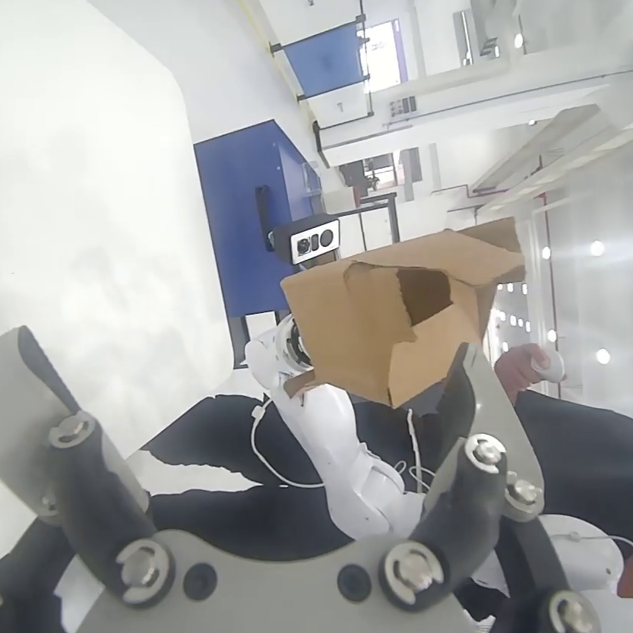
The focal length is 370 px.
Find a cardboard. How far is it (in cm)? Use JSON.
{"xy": [383, 321], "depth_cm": 18.4}
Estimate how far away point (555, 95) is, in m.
4.508
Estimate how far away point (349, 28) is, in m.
4.003
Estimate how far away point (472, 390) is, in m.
0.103
